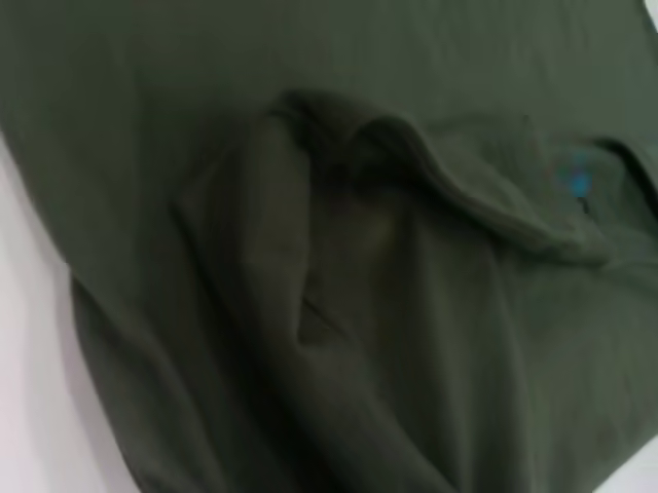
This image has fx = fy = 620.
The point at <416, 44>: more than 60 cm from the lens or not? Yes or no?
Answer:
No.
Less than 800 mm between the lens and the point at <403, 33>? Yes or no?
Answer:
Yes.
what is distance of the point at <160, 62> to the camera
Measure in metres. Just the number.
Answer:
0.225
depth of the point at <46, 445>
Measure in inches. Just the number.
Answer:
6.9
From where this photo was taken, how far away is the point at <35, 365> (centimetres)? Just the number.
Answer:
17.8
